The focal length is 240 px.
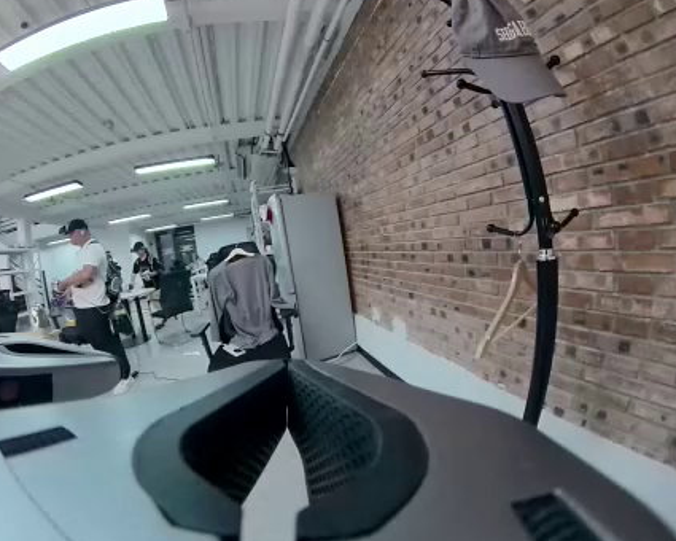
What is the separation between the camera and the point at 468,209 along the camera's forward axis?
1016mm

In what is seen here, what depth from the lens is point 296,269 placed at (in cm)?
204.8

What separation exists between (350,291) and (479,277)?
1.458 meters

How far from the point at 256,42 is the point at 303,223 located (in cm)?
175.5

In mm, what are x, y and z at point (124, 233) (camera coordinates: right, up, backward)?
(-4194, 649, -3604)

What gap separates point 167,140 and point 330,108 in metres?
2.406

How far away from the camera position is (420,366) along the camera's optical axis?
1.558 meters

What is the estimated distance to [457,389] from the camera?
49.79 inches

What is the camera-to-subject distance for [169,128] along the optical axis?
2.402 meters

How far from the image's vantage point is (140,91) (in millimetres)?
1551

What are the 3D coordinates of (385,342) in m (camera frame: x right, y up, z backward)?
(0.382, -0.569, -1.920)

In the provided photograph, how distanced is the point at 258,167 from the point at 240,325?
304.5cm

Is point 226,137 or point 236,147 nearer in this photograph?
point 226,137

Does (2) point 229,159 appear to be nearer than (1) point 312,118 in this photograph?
No

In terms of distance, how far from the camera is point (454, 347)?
1.262 m

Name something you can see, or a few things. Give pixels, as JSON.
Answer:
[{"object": "cap", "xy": [505, 29]}, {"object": "stand", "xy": [547, 293]}]

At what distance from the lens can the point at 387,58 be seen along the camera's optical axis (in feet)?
3.661

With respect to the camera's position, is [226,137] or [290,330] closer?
[290,330]
